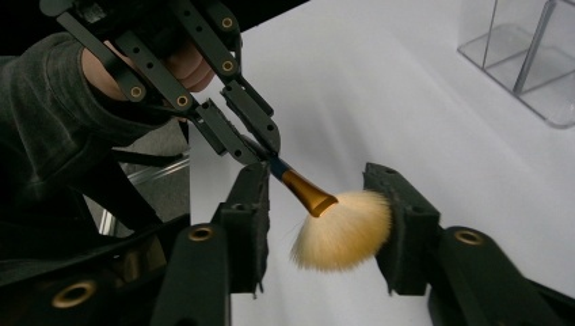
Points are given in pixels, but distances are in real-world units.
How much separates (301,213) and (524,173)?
0.17m

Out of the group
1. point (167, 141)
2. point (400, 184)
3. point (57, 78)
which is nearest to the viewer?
point (400, 184)

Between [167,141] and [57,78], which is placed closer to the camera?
[57,78]

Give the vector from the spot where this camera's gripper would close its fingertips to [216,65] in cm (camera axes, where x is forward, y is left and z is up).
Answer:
(2.8, 4.3, 5.3)

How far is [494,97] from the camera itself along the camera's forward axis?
251mm

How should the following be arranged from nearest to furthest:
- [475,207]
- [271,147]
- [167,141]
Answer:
1. [271,147]
2. [475,207]
3. [167,141]

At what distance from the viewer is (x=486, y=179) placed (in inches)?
8.42

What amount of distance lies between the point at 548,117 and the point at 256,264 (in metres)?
0.26

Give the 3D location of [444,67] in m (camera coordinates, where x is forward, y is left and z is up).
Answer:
(0.290, -0.155, 0.094)

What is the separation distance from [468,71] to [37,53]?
0.38 m

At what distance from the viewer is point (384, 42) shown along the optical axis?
1.119 ft

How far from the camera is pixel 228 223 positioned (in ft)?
0.24

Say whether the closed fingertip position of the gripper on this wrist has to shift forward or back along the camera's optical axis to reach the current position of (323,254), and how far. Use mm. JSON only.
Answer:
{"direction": "back", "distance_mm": 35}

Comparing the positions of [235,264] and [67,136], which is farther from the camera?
[67,136]

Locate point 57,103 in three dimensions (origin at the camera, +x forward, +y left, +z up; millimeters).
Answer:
(248, 195, 50)

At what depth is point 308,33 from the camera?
405mm

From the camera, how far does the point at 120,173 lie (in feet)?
1.65

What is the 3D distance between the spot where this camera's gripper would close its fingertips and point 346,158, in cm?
16.3

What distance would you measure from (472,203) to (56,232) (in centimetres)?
46.8

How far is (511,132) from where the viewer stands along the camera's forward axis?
0.23 metres

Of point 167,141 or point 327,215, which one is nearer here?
point 327,215

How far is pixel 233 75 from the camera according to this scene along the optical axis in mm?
141

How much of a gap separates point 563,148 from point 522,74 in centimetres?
6.2

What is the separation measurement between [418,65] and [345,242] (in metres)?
0.28

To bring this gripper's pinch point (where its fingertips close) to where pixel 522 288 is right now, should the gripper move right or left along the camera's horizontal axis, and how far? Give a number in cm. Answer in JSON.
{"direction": "right", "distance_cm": 3.2}

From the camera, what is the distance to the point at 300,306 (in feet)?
0.69

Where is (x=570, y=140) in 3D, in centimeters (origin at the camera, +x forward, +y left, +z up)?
(20.9, -20.2, 1.6)
